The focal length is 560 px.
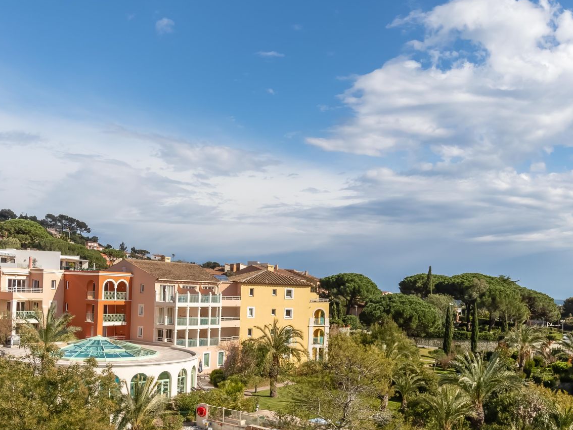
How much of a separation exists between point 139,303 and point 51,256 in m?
12.3

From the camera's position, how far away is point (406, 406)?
1111 inches

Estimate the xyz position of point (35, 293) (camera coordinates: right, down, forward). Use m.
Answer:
(-20.36, 6.43, 44.26)

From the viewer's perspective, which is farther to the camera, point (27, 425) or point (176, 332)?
point (176, 332)

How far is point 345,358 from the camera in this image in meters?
20.4

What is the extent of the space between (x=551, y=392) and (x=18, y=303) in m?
38.4

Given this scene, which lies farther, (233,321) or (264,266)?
(264,266)

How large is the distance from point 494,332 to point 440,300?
13.1 m

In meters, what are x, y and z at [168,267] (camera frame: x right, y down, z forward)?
(-10.05, 4.62, 46.77)

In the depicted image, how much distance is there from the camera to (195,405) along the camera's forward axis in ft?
94.2

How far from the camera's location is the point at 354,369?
1683cm

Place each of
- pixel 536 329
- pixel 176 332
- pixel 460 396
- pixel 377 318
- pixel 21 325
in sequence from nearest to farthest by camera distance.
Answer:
pixel 460 396 → pixel 21 325 → pixel 176 332 → pixel 536 329 → pixel 377 318

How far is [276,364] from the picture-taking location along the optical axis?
38106mm

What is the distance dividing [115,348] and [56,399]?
69.3 ft

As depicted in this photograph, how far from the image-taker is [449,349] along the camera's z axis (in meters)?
52.1

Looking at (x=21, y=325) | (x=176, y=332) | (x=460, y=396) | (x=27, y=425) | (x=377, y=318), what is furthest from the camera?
(x=377, y=318)

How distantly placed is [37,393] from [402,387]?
2463cm

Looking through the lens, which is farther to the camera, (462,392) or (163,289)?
(163,289)

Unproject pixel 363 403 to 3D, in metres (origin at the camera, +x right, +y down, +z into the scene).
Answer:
(2.31, 5.70, 16.16)

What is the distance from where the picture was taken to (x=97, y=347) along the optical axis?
29987 mm

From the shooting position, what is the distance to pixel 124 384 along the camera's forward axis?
92.3ft

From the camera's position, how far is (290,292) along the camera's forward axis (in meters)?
49.7

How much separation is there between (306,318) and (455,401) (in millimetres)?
27245
